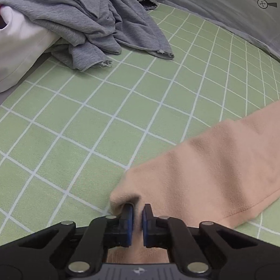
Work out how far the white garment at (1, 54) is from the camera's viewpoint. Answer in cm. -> 16.6 cm.
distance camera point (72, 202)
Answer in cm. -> 16.0 cm.
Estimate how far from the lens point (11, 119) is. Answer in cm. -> 19.2 cm.
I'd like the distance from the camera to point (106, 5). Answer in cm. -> 26.1 cm.
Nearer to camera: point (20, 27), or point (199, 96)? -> Point (20, 27).
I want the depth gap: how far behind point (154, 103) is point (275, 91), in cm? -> 8.5 cm.
